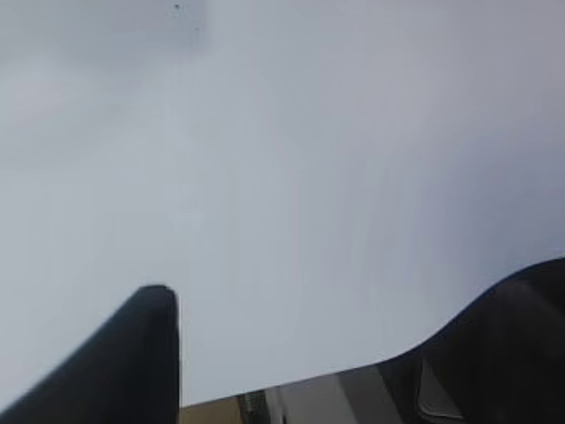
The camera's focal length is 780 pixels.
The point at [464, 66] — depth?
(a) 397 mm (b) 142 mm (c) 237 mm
c
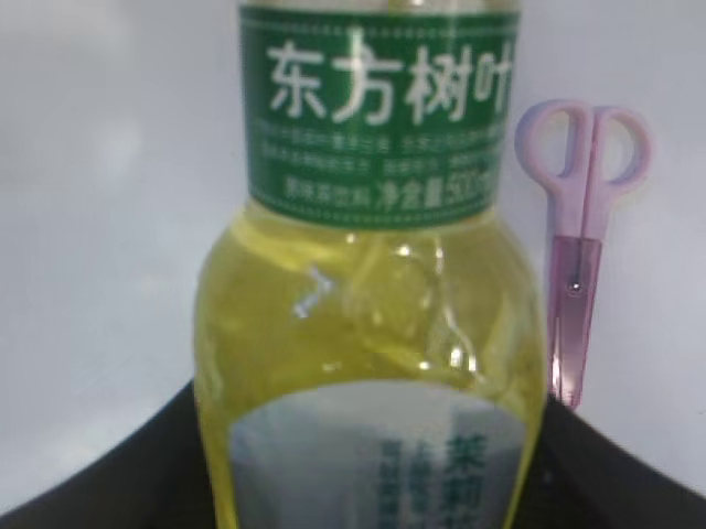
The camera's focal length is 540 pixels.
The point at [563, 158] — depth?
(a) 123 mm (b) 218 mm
b
